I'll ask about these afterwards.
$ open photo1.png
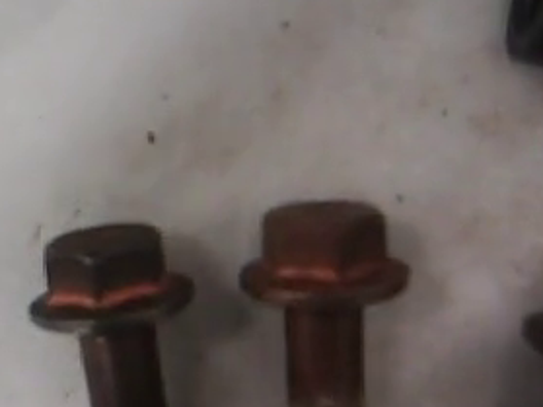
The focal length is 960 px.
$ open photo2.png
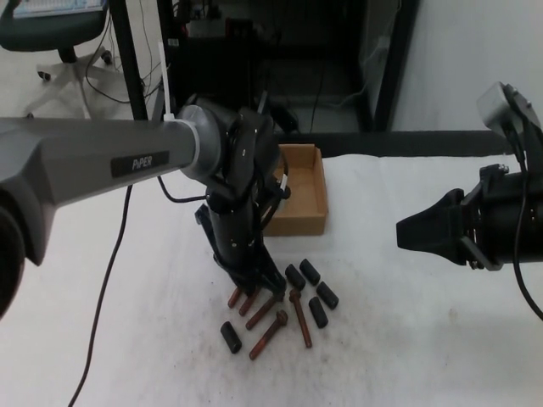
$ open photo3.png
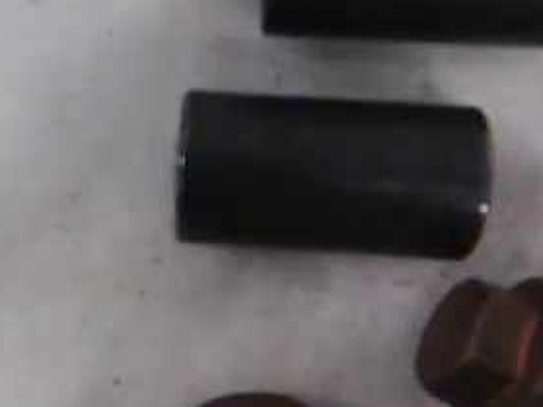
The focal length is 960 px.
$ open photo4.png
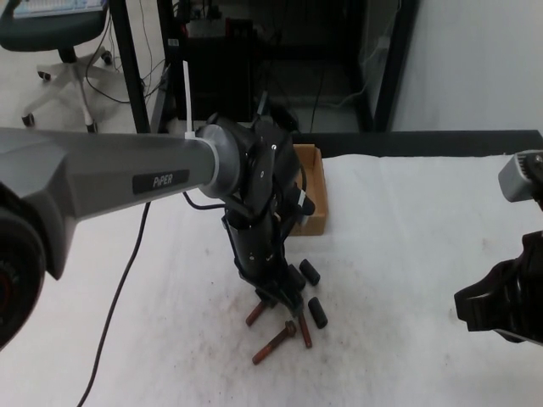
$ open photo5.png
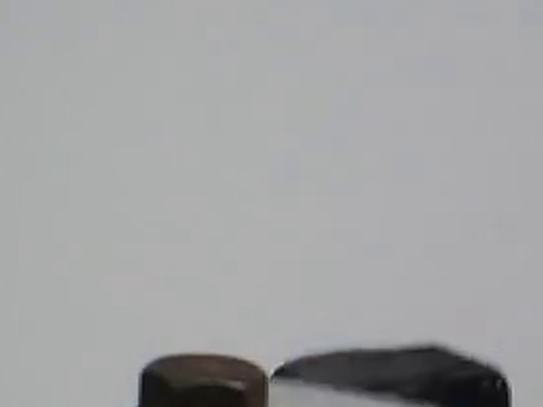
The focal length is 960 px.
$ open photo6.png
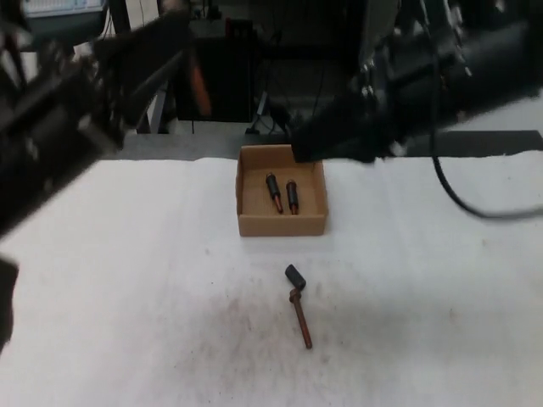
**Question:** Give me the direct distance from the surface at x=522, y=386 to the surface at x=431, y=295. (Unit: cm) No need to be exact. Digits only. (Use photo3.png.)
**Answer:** 2

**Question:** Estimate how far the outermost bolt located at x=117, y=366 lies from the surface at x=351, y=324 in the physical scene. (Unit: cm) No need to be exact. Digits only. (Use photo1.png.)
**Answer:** 3

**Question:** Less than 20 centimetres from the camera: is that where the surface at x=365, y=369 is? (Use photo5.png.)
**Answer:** No

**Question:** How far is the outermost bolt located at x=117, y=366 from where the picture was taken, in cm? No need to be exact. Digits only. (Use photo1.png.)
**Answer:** 12

